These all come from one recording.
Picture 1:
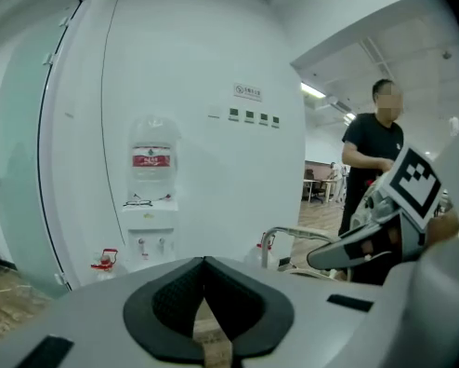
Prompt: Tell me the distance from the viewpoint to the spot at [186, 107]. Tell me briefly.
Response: 84.6 centimetres from the camera.

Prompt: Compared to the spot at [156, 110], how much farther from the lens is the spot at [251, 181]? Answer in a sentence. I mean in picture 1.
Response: The gap is 33.2 centimetres.

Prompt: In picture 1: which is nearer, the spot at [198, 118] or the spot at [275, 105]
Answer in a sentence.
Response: It looks like the spot at [198, 118] is nearer.

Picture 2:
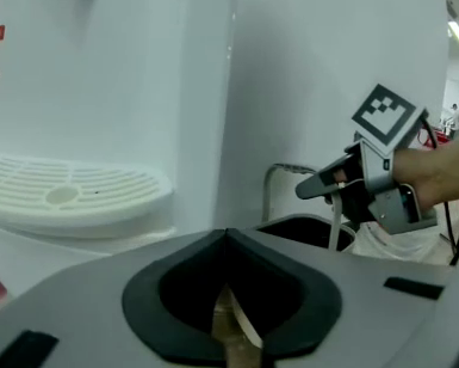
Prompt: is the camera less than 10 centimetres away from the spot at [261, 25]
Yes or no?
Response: No

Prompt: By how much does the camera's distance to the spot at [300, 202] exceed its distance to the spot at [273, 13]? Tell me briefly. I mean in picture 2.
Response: 23.9 centimetres farther.

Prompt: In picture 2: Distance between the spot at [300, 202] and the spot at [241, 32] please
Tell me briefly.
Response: Best guess: 43.8 centimetres.

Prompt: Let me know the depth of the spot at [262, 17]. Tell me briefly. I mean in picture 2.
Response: Estimated at 24.9 centimetres.

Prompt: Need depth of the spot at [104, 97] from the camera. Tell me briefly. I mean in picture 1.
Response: 60.3 centimetres.

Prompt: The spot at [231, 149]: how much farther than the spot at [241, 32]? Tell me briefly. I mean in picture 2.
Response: Roughly 11.5 centimetres.

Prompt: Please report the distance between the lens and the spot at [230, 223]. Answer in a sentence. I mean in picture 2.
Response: The spot at [230, 223] sits about 47.2 centimetres away.

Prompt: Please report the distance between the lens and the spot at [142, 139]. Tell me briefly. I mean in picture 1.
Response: Maybe 56.3 centimetres.

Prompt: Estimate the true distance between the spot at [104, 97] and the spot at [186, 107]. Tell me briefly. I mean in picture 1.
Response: About 55.9 centimetres apart.

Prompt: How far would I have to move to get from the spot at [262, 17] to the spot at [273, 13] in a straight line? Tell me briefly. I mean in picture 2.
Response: Around 2.6 centimetres.

